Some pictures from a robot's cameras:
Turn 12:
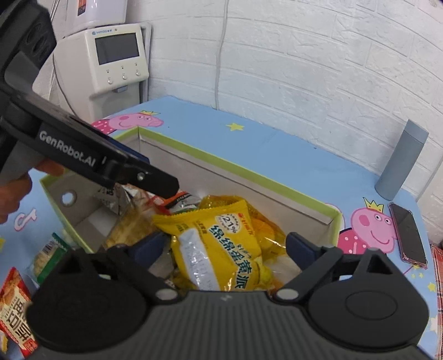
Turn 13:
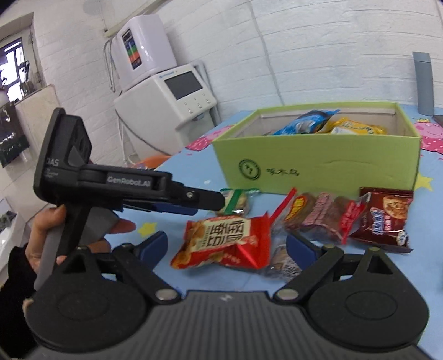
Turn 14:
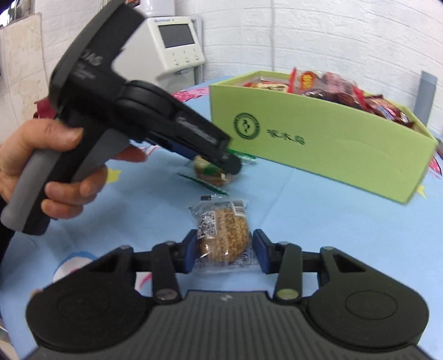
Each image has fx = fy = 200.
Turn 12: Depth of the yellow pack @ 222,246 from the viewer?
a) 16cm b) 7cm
a
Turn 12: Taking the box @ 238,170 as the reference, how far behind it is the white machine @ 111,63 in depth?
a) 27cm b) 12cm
a
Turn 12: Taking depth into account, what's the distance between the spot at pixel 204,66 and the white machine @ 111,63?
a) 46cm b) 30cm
b
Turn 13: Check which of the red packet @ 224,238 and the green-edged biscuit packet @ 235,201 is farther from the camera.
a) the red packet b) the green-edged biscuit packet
b
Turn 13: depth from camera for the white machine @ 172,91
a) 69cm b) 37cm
a
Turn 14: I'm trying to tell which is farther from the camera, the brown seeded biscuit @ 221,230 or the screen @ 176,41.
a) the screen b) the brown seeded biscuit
a
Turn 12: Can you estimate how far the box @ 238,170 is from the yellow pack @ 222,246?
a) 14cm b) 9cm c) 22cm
b
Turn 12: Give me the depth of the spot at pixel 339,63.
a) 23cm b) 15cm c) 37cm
c
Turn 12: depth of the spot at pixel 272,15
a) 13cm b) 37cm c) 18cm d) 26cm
b
